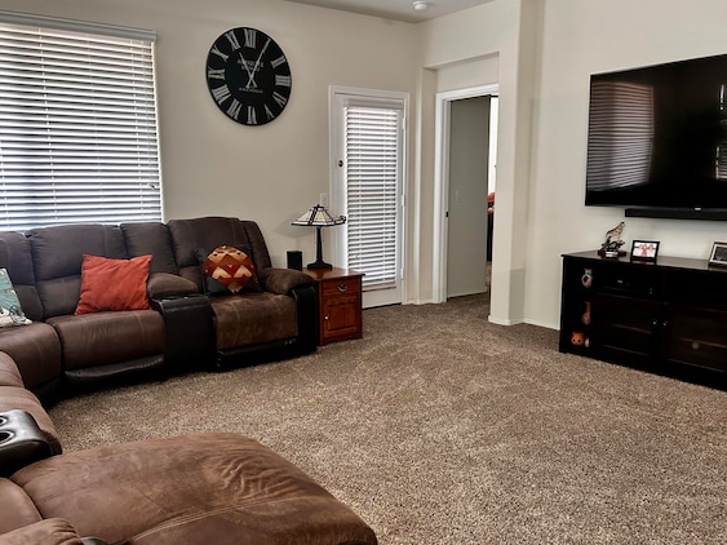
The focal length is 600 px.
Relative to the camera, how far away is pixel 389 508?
7.87ft

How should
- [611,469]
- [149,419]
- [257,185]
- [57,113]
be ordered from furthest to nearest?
1. [257,185]
2. [57,113]
3. [149,419]
4. [611,469]

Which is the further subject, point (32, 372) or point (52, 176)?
point (52, 176)

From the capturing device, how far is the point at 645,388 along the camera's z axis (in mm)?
3778

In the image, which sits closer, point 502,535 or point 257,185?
point 502,535

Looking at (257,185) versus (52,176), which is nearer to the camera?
(52,176)

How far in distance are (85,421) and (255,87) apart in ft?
9.91

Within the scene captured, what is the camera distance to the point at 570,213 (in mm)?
5025

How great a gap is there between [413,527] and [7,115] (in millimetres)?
3722

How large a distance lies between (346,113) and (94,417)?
351cm

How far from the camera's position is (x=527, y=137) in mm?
5219

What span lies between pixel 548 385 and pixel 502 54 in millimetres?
2906

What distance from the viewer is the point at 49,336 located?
336cm

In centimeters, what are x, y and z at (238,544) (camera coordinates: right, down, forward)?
(-28, 61, 135)

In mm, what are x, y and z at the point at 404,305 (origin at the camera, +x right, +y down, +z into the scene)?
(422, 338, 6191)

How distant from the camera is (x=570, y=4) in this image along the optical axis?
16.0ft

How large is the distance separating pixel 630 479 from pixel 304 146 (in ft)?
12.6

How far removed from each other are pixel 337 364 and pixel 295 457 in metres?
1.47

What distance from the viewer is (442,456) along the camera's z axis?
2.85 meters

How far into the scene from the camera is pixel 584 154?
489 cm

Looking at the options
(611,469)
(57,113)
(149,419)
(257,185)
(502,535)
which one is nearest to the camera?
(502,535)

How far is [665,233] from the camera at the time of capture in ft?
14.4

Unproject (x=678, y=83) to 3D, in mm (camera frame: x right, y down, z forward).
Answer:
(2106, -1264, 4083)
